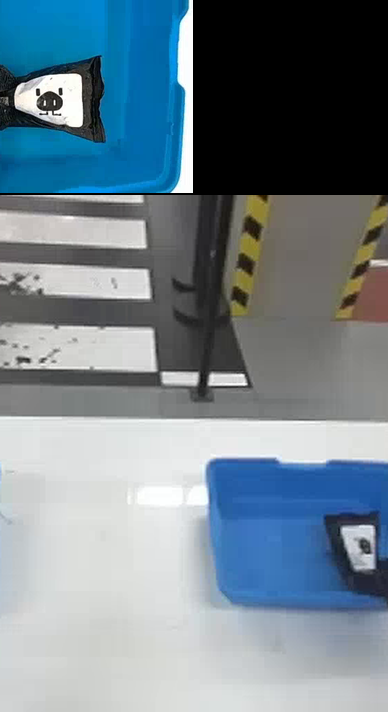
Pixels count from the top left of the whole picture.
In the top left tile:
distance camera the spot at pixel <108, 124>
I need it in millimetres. 232 mm or so.
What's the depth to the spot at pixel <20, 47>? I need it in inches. Its depth is about 7.3 in.
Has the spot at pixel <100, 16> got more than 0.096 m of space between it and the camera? yes
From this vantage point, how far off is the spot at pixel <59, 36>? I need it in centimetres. Depth: 20.2 cm.
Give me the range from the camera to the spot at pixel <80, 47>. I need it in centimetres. Depth: 21.2 cm.
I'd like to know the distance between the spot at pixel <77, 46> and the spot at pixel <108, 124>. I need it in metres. Close to 0.106 m.
